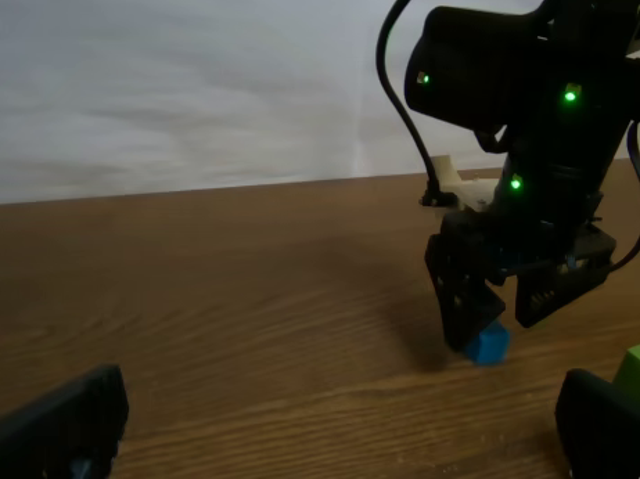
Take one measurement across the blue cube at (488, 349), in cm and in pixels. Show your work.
Actual span: about 3.5 cm
Edges: (475, 362), (507, 331)
Span in the image = sqrt((507 - 475)^2 + (362 - 331)^2) = 45 px
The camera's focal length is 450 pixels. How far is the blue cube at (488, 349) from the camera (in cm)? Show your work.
Distance from the camera = focal length * actual span / span in the image = 450 * 3.5 / 45 = 35.0 cm
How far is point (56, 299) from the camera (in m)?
0.402
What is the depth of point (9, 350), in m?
0.345
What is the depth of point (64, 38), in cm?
49.4
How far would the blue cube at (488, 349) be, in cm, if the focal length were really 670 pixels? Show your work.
Distance from the camera = focal length * actual span / span in the image = 670 * 3.5 / 45 = 52.1 cm
